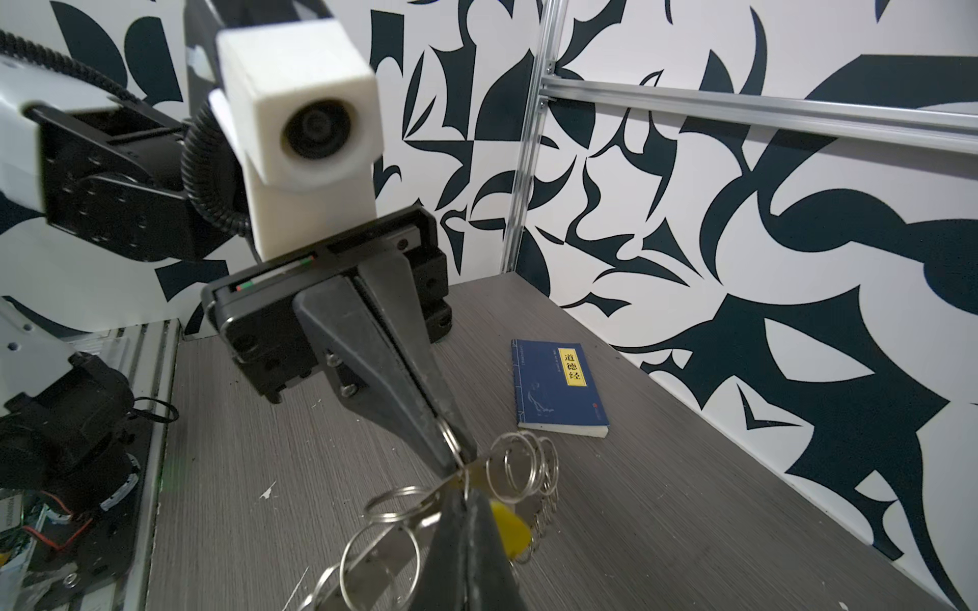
[request] Is the blue book too wide for the fingers, given they open to 180 mm? Return a boolean.
[reply] false
[request] Is the blue book a place that the yellow key tag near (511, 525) reaches by moving closer to the camera or farther from the camera?
[reply] farther
